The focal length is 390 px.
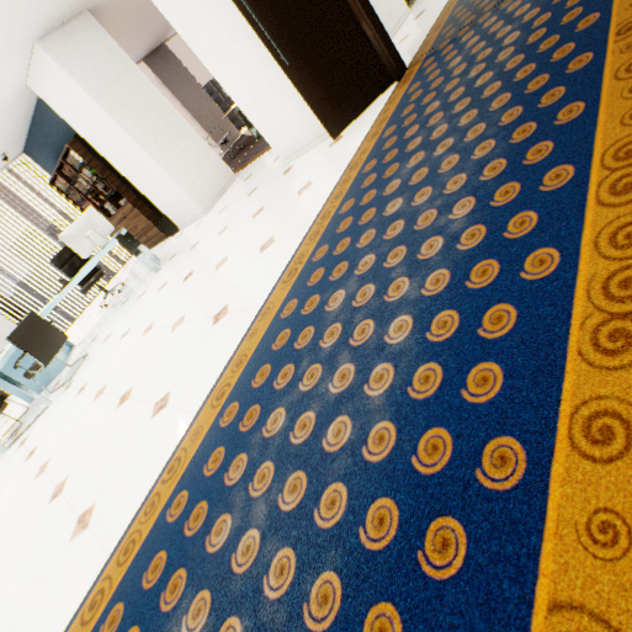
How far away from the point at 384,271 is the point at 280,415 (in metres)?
0.80

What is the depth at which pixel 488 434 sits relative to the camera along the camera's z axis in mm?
1045

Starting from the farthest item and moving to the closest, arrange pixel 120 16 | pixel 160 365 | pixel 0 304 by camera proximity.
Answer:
1. pixel 0 304
2. pixel 120 16
3. pixel 160 365

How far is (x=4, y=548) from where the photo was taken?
2638mm

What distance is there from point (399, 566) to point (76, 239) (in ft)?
19.2

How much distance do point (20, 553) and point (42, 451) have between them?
4.53 feet

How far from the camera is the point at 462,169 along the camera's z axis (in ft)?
6.54

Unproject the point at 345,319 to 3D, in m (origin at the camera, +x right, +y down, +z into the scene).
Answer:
(0.13, 0.02, 1.79)

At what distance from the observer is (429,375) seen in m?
1.29

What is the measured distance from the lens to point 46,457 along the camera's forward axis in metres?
3.38

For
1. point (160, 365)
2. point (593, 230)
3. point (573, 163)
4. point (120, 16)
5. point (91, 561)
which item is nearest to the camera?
point (593, 230)

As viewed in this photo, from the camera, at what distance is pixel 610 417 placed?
90cm

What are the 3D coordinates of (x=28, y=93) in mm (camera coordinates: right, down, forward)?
(-4485, -3479, 5828)

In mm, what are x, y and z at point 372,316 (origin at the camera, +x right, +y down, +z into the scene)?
(234, 0, 1680)

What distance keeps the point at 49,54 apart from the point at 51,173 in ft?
12.8

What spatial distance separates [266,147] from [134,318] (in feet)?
12.4

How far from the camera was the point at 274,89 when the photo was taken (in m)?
4.05

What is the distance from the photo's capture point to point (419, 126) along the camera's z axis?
274 centimetres

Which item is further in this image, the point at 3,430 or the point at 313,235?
the point at 3,430

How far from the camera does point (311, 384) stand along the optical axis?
1639 mm

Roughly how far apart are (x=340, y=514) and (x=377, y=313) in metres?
0.80

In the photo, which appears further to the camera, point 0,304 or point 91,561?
point 0,304
